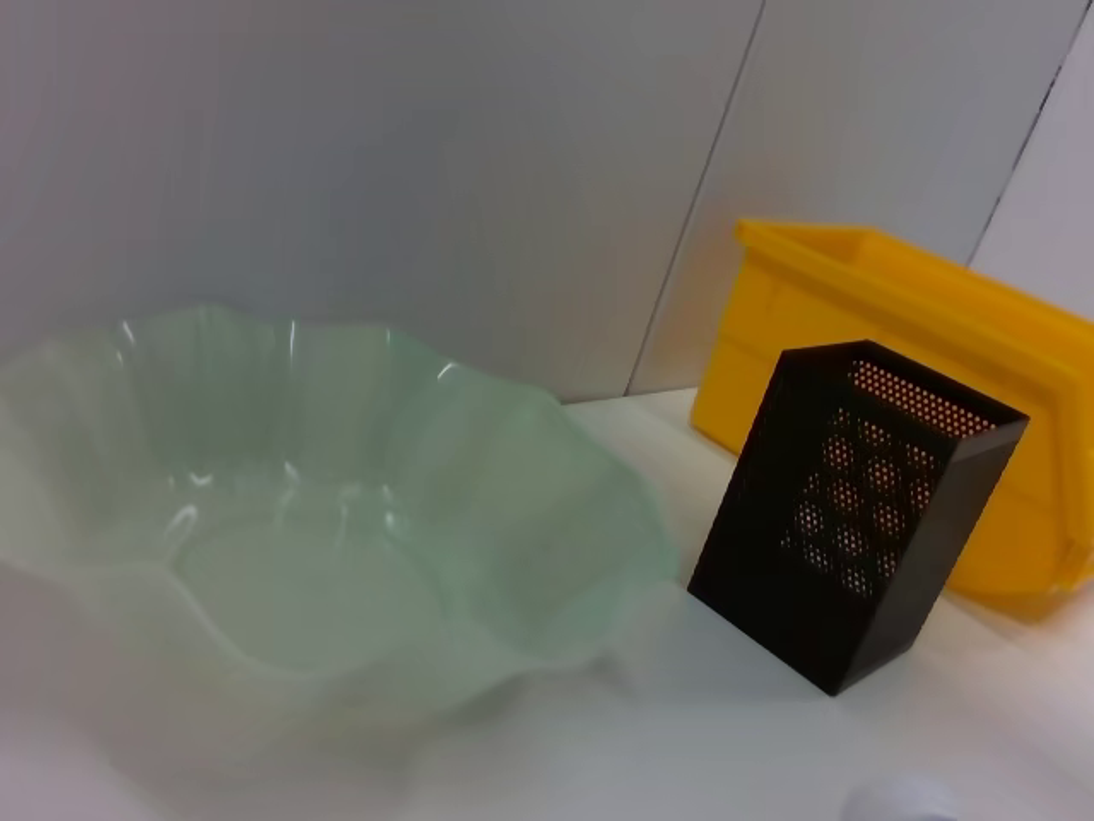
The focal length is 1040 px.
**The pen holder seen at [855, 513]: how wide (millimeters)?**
Probably around 94 mm.

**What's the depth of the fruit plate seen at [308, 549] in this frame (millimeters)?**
370 mm, roughly.

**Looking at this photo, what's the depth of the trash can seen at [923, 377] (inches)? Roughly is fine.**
Around 16 in.

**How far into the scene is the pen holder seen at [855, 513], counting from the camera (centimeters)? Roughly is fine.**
37 cm, roughly.

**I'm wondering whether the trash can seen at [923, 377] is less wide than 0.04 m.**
No

